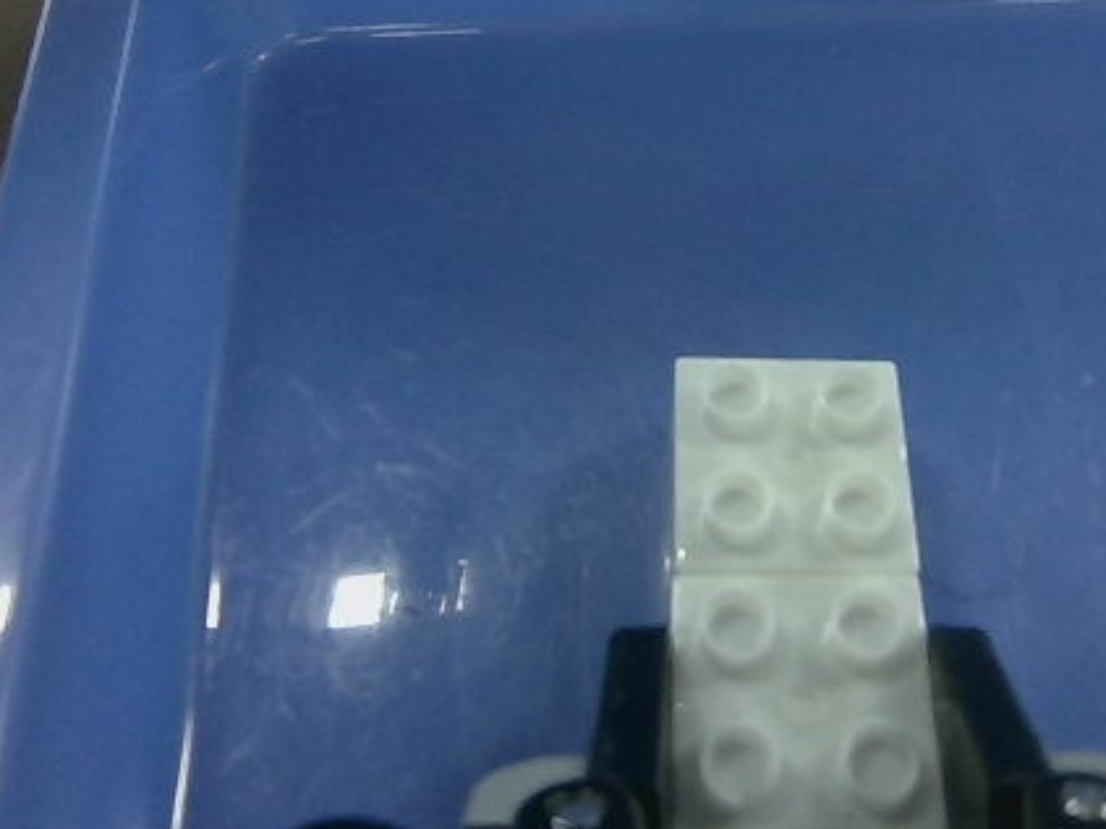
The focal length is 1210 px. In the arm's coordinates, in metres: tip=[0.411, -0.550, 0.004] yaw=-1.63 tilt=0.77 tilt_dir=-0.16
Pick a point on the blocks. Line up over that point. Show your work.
Blocks: pixel (796, 477)
Spot straight below the gripper: (801, 712)
Error right in the image ~ -0.001 m
Error up in the image ~ 0.026 m
Image right, in the arm's axes = (cos(yaw), sin(yaw)) = (cos(-1.63), sin(-1.63)) = (-0.059, -0.998)
Image up, in the arm's axes = (-sin(yaw), cos(yaw)) = (0.998, -0.059)
Move = error right * image right + error up * image up = -0.001 * (-0.059, -0.998) + 0.026 * (0.998, -0.059) = (0.026, -0.001) m
Goal = tip + move = (0.411, -0.550) + (0.026, -0.001) = (0.437, -0.551) m
Distance to move = sqrt(0.026**2 + (-0.001)**2) = 0.026 m
Lined up already (within 0.02 m)? 0.026 >= 0.02, so no
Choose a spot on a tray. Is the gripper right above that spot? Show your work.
Tray: pixel (388, 160)
Spot straight below the gripper: (801, 712)
Error right in the image ~ -0.068 m
Error up in the image ~ 0.095 m
Image right, in the arm's axes = (cos(yaw), sin(yaw)) = (cos(-1.63), sin(-1.63)) = (-0.059, -0.998)
Image up, in the arm's axes = (-sin(yaw), cos(yaw)) = (0.998, -0.059)
Move = error right * image right + error up * image up = -0.068 * (-0.059, -0.998) + 0.095 * (0.998, -0.059) = (0.099, 0.062) m
Goal = tip + move = (0.411, -0.550) + (0.099, 0.062) = (0.510, -0.488) m
Distance to move = sqrt(0.099**2 + 0.062**2) = 0.117 m
Lined up (within 0.02 m)? 0.117 >= 0.02, so no
